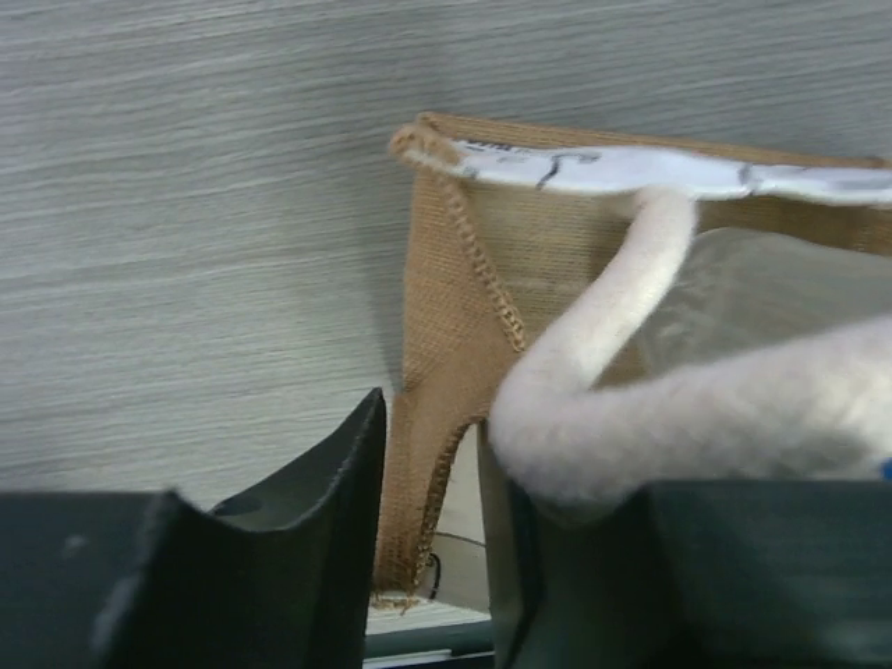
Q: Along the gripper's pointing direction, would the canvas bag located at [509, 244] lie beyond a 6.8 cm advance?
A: Yep.
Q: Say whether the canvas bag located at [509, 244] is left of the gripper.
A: Nope.
